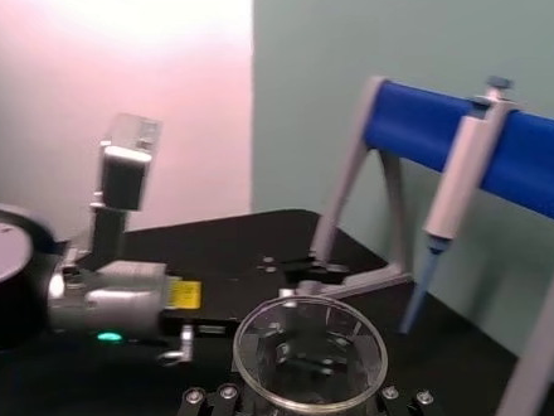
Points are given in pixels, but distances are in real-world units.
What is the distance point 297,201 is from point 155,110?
1.165 feet

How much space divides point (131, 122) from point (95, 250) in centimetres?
9.1

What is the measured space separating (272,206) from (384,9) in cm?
52.1

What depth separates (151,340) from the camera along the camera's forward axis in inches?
14.61

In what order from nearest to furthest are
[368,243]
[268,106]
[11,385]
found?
[11,385] < [368,243] < [268,106]

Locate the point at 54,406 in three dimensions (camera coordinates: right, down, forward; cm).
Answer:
(-19.5, 17.4, 43.9)

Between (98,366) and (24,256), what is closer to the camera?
(24,256)

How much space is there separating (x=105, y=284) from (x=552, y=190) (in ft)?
1.085

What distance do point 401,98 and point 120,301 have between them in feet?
1.102

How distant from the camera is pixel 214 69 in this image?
1.047 meters

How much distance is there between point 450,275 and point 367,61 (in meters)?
0.322

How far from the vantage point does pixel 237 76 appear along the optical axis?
107.2cm

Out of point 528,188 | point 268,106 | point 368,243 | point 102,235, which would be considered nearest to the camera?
point 102,235

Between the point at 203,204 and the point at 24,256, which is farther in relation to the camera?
the point at 203,204

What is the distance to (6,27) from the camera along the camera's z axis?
2.872 feet

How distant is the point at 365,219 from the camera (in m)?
0.768

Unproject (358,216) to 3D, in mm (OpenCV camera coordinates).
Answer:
(128, 12, 784)

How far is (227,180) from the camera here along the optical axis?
1.158 m

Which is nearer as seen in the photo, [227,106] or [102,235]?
[102,235]

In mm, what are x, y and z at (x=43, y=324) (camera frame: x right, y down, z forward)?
(-167, 83, 357)

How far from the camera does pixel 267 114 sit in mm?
1042

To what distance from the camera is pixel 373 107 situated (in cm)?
54.2

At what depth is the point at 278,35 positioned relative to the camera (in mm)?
943
